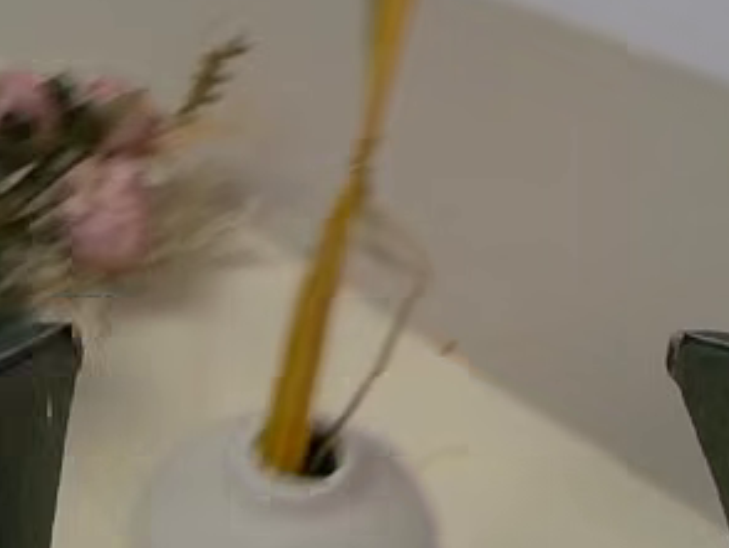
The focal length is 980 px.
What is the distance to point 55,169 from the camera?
14.57 inches

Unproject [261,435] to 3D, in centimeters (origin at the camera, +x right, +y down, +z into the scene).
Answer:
(-2.2, 3.5, 20.9)

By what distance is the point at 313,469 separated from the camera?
0.690 feet

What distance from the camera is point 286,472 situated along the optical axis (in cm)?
20.5

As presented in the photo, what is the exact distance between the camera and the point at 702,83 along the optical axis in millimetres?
727

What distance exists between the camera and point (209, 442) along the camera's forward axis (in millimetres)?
224

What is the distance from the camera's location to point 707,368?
0.099 m

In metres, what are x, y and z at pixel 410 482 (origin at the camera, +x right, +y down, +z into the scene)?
(0.010, 0.048, 0.228)

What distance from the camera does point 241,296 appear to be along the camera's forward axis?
0.426 meters

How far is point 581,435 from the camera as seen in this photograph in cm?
39.1

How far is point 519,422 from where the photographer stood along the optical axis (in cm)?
39.1

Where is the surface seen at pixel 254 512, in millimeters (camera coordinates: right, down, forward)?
(-23, 50, 205)
